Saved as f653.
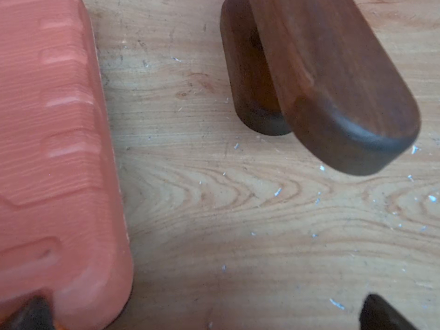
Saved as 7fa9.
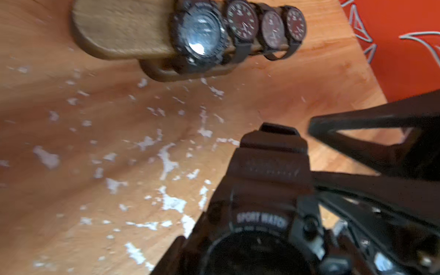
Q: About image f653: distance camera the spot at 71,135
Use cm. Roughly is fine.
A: About 12 cm.
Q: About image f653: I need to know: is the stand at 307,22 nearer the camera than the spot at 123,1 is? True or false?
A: True.
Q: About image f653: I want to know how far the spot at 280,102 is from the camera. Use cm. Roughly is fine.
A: About 12 cm.
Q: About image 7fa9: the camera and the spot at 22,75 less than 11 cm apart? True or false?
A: False.
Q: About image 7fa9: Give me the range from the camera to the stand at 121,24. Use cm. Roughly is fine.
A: About 20 cm.
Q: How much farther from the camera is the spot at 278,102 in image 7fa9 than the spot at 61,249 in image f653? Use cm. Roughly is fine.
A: 27 cm.
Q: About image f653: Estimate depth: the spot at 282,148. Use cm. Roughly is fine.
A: About 20 cm.
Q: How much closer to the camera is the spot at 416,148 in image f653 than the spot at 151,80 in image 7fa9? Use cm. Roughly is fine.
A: 8 cm.
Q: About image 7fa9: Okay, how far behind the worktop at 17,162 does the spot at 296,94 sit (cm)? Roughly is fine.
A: About 17 cm.
